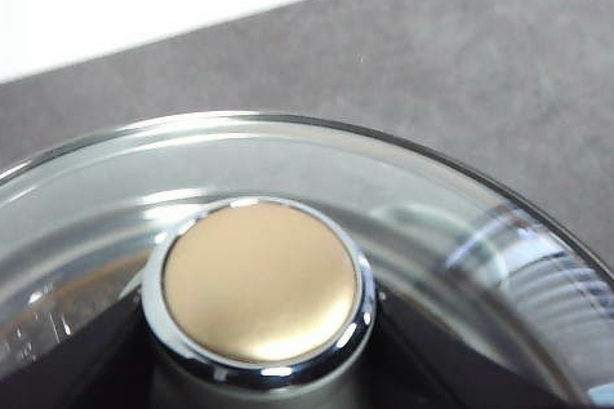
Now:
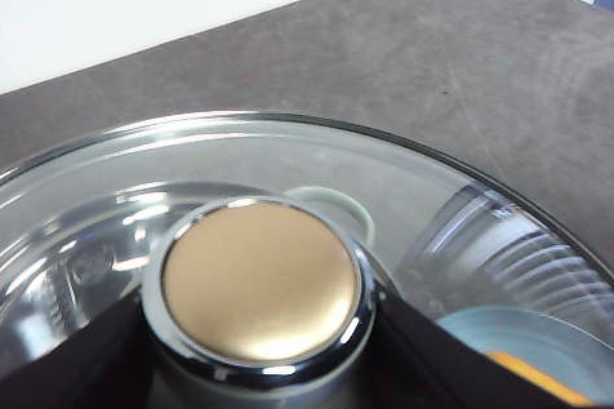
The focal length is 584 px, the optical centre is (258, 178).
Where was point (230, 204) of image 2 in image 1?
moved
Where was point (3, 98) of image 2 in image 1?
[6, 86]
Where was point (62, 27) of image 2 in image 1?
[79, 4]
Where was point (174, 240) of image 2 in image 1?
moved
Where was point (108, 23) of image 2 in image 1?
[133, 2]
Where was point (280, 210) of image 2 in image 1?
moved
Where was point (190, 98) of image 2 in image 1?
[226, 92]
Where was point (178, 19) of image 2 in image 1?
[214, 2]
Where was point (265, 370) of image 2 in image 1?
moved
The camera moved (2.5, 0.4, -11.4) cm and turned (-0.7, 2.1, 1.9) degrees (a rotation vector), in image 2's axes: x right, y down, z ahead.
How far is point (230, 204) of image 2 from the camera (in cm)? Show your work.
Same point in image 1: it moved, so can't triangulate
Depth by eye ≈ 11.3 cm
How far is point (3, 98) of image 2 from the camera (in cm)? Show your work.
Same point in image 1: (6, 86)
Lens distortion: small
With the camera's turn undone = (6, 86) rotated by (0.7, -2.1, -1.9) degrees = (-23, 86)
Parallax in x = -23 - 3 = -26 px
Pixels from centre = -23 - 258 = -281 px
Depth = (focal length · move right - pixels from centre · move ahead) / parallax = (584 · 2.5 - (-281) · (-11.4)) / (-26) = (1460 - 3203.4) / (-26) = -1743.4 / (-26) = 67.1 cm
